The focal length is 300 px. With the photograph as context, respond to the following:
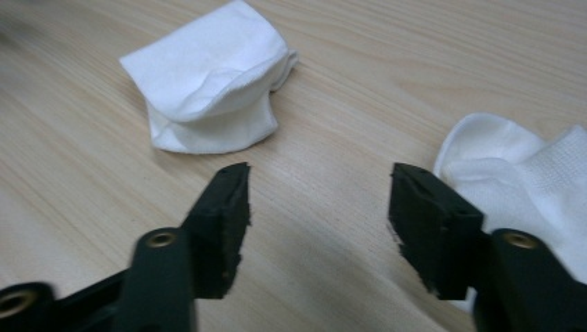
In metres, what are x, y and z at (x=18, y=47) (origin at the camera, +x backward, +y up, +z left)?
(-0.196, 0.077, 0.179)

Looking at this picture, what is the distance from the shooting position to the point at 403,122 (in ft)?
0.534

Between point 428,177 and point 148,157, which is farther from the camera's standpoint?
point 148,157

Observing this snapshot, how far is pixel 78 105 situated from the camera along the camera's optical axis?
0.558ft

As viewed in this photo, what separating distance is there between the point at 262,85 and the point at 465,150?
9.7 cm

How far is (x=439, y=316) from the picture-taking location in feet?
0.377

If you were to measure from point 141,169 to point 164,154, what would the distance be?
13 mm

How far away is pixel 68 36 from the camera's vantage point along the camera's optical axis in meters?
0.201

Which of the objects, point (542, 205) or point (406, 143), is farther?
point (406, 143)

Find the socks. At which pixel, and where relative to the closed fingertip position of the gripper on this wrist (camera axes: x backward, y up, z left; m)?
(209, 83), offset (-0.038, 0.048, 0.050)

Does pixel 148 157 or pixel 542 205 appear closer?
pixel 542 205

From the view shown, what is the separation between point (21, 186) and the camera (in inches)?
5.69

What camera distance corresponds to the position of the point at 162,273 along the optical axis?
0.185ft

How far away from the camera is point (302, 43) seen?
0.196 meters

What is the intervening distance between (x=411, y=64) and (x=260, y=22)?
0.095 metres

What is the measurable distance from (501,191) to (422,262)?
55 millimetres

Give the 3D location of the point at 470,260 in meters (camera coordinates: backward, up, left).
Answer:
(-0.070, -0.022, -0.041)

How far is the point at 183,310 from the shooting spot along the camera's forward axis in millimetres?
49
